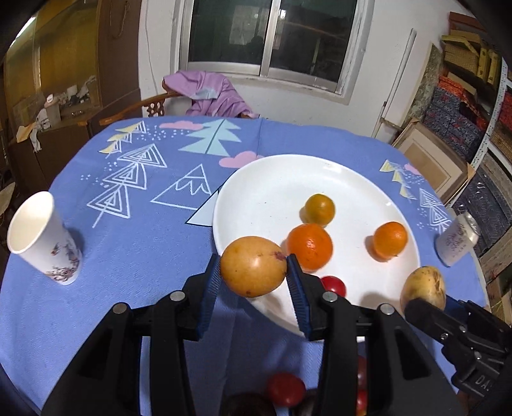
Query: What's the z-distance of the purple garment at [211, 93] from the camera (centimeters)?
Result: 78.3
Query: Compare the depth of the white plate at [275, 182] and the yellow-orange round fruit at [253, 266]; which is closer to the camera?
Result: yellow-orange round fruit
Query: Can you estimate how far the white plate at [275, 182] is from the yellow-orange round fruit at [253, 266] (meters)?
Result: 0.177
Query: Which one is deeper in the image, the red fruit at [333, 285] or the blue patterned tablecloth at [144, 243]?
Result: blue patterned tablecloth
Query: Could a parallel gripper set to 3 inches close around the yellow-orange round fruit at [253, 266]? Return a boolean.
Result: True
